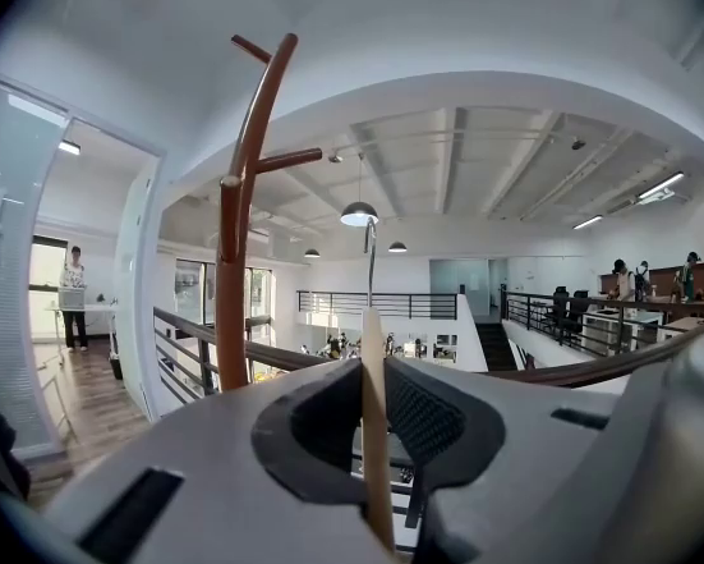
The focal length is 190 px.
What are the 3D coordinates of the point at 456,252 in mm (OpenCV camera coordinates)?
(3259, -884, 5457)

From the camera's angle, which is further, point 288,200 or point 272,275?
point 272,275

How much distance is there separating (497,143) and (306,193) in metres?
4.20

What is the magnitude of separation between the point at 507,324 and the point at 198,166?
7.05 metres

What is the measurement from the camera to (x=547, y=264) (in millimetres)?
4318

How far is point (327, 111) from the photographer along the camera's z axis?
0.77m

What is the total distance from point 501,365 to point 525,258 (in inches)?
142.93

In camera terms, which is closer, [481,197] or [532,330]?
[532,330]

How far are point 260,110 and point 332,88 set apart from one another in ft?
2.89

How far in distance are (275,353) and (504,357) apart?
5783mm

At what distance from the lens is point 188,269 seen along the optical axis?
13.754ft

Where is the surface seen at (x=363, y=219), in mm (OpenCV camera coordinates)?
(148, -836, 2484)

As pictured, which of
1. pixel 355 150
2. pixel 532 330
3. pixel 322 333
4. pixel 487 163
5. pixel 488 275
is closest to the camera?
pixel 355 150

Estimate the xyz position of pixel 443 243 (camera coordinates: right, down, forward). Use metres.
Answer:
(2.889, -1.184, 5.584)

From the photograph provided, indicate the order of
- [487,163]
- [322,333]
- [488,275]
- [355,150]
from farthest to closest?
1. [322,333]
2. [488,275]
3. [487,163]
4. [355,150]

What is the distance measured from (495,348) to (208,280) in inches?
317.21

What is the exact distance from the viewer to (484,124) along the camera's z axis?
2.07 metres

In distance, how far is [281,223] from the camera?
5.64 metres

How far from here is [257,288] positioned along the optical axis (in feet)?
20.51

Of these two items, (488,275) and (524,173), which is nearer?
(524,173)

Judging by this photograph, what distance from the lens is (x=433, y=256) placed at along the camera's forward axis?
568.3cm

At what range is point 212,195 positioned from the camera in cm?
365.1

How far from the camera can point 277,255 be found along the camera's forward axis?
4.83 m
